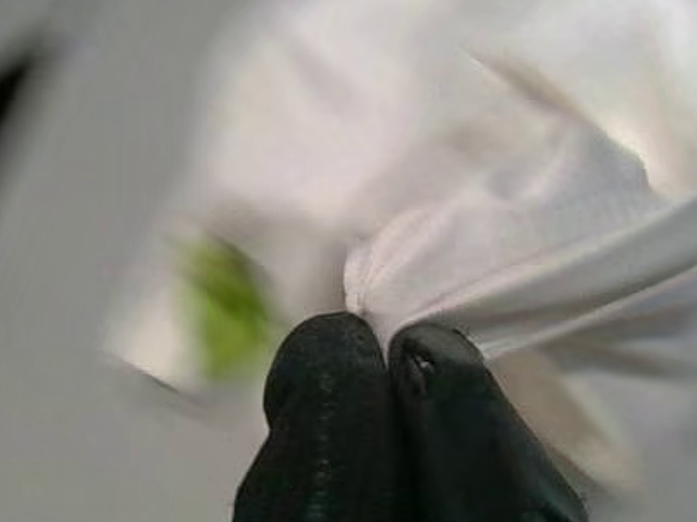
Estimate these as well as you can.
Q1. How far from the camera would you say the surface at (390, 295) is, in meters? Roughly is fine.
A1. 0.10 metres

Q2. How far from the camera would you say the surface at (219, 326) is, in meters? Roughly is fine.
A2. 0.28 metres

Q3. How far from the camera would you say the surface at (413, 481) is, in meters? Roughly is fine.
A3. 0.06 metres

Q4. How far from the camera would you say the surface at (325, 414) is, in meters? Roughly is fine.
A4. 0.07 metres

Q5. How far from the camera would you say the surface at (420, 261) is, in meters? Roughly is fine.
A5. 0.10 metres

